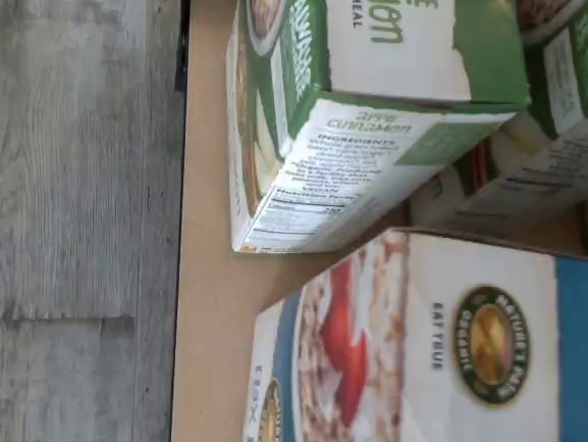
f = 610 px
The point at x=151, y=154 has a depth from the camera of 17.6 inches.
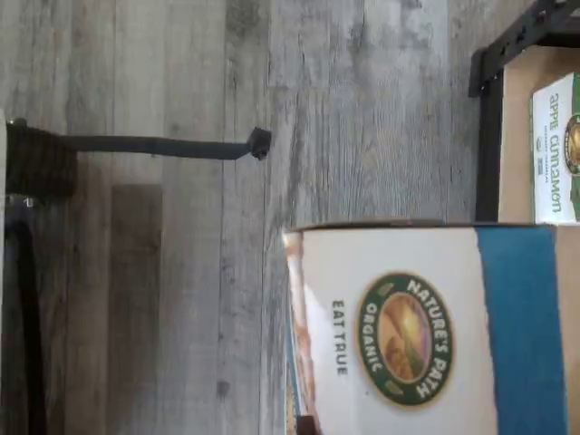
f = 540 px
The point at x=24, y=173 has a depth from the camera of 18.2 inches.
